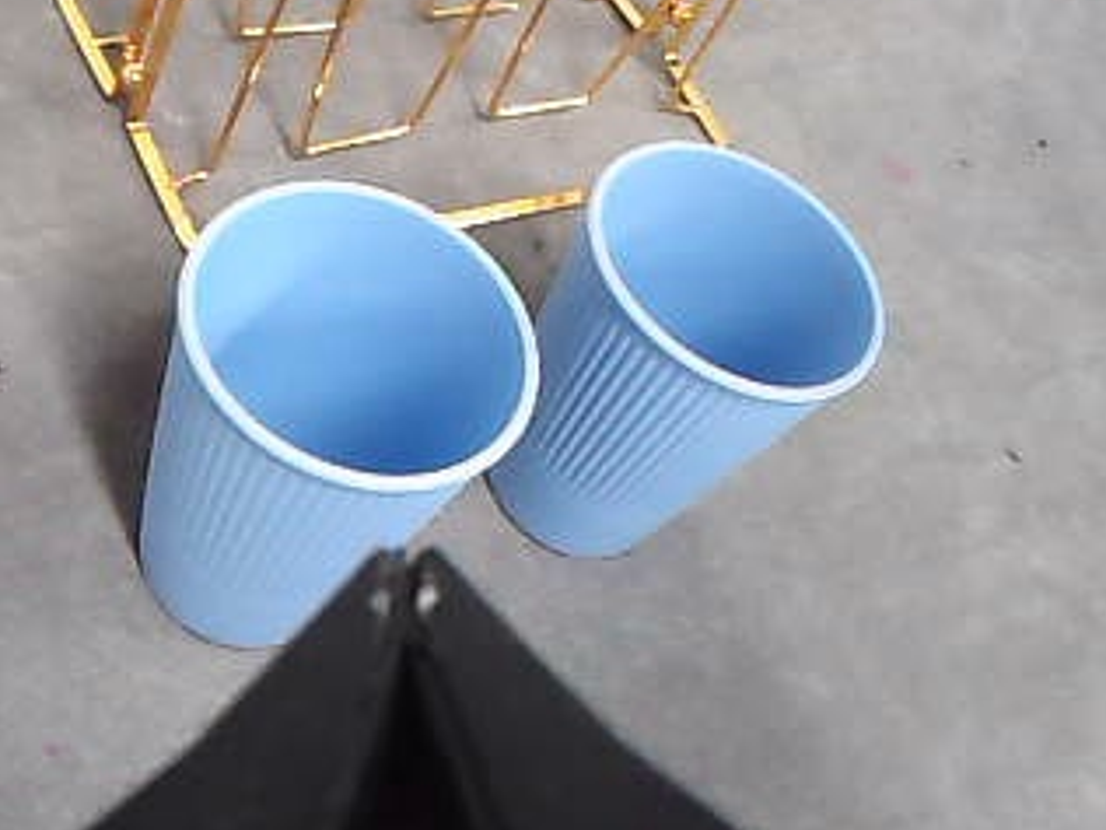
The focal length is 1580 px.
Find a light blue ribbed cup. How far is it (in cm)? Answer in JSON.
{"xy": [715, 306], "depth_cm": 45.9}
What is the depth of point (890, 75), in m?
0.67
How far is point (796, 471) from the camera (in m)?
0.52
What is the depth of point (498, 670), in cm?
10.6
